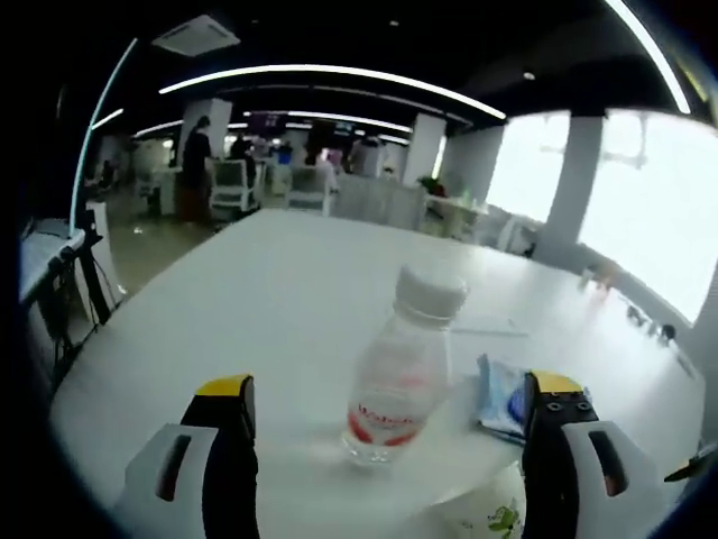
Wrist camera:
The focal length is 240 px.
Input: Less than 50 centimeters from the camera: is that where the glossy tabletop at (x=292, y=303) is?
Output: Yes
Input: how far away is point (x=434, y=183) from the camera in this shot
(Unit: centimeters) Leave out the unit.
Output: 319.4
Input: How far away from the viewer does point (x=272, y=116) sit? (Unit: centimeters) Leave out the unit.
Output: 239.8
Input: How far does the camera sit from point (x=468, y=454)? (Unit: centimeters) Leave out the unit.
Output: 17.8
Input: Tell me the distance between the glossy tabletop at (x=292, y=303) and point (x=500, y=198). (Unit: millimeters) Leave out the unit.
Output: 4057
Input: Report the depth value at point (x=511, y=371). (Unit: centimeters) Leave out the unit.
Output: 27.7
